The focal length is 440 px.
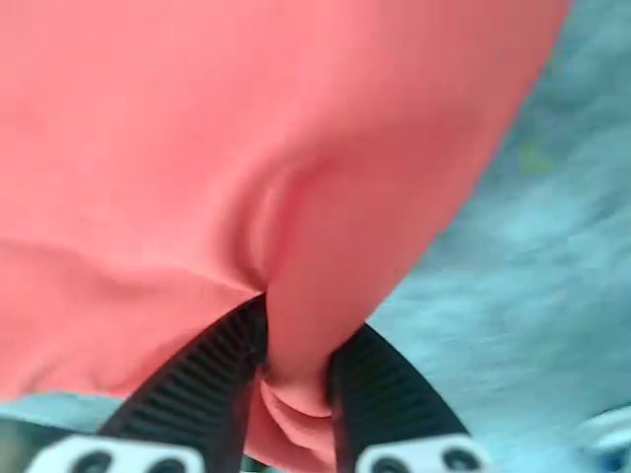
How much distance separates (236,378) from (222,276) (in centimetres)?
5.2

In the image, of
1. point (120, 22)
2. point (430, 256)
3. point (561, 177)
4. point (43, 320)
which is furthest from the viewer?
point (43, 320)

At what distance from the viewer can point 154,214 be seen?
134 mm

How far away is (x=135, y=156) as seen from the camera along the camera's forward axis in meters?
0.12

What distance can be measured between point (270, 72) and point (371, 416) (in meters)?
0.08

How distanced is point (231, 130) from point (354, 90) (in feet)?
0.11

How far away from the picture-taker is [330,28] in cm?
9.5

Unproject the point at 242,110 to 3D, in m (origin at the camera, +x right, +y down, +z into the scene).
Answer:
(-0.021, -0.031, 0.111)

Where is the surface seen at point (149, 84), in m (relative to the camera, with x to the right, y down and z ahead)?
(-0.043, -0.037, 0.109)

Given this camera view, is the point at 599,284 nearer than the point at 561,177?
No

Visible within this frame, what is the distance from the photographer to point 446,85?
102 millimetres

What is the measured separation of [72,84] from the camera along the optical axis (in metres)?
0.11

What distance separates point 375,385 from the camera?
96 mm

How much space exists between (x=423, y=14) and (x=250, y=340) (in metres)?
0.08

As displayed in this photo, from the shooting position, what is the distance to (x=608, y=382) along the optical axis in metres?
0.19

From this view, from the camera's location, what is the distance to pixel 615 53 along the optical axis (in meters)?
0.10

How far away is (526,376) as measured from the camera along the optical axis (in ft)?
0.63

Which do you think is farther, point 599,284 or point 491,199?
point 599,284

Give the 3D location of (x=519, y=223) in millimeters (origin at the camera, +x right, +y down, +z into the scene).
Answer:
(59, -4, 135)

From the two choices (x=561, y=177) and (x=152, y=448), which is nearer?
(x=152, y=448)

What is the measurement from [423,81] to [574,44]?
34mm

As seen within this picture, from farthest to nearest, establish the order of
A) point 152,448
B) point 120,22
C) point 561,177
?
point 561,177 > point 120,22 > point 152,448

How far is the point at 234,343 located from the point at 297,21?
0.07 meters
